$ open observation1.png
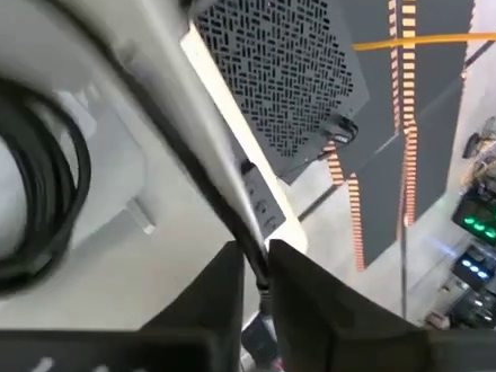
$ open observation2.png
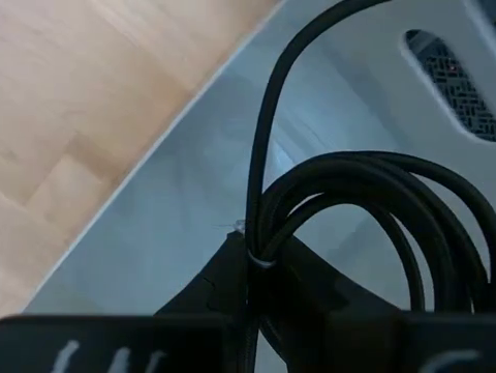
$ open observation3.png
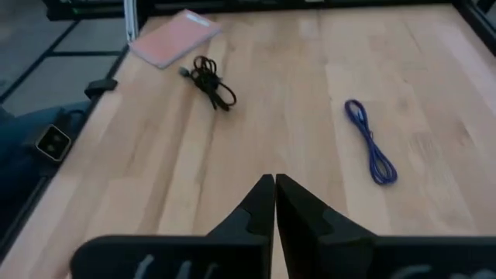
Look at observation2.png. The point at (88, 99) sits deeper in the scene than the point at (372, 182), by 0.04 metres.
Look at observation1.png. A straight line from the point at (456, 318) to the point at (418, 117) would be 4.12 metres long.
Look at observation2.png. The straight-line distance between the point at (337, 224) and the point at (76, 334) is 0.18 metres.
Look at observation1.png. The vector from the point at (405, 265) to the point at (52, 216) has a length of 4.19 metres.
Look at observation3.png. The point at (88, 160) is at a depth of 0.39 metres.
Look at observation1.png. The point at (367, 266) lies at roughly 3.19 metres from the camera.
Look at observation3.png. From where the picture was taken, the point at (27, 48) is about 2.21 metres away.
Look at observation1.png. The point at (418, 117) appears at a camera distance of 2.22 metres.
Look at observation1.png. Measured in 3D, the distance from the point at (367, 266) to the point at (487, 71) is 1.67 metres.
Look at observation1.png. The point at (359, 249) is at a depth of 2.86 metres.
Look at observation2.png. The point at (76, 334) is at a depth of 0.03 metres.
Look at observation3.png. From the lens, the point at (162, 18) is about 0.63 metres away.
